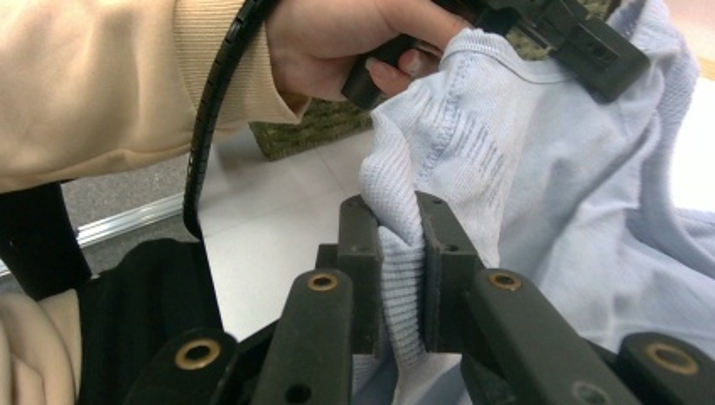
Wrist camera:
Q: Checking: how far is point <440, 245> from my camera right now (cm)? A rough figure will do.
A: Depth: 8 cm.
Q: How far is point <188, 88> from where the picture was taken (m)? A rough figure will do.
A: It's roughly 0.21 m from the lens.
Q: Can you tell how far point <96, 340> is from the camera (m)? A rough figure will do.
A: Estimated at 0.27 m.
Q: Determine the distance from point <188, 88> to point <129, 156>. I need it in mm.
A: Looks like 71 mm.
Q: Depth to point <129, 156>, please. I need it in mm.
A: I'd say 243 mm.
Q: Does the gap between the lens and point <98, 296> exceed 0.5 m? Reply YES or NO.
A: NO
